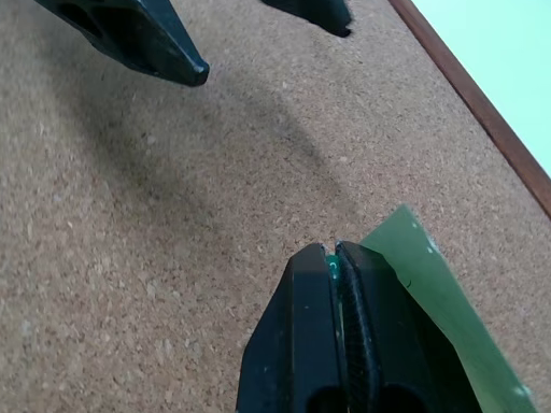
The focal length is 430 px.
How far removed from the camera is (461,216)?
0.649 ft

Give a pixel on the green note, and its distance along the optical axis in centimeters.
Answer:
[455, 338], 7.4 centimeters

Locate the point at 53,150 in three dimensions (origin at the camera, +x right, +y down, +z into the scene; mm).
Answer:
(-86, -22, 167)

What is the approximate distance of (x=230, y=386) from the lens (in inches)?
5.13

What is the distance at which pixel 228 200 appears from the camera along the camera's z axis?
0.564 ft

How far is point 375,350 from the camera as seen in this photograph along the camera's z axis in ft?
0.207

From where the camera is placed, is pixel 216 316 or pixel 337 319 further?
pixel 216 316

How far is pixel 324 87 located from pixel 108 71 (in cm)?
10.9

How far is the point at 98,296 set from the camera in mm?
138

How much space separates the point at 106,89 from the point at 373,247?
150 mm

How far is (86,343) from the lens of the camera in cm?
12.9

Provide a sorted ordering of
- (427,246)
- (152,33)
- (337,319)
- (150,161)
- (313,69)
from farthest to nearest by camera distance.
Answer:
(313,69), (150,161), (152,33), (427,246), (337,319)

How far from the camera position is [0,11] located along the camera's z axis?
0.207 m

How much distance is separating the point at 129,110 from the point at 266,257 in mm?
91

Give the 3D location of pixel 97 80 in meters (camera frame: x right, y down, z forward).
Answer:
(-0.080, -0.057, 0.194)

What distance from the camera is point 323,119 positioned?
8.44 inches

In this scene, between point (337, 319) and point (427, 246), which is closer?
point (337, 319)

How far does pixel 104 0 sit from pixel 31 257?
0.277ft
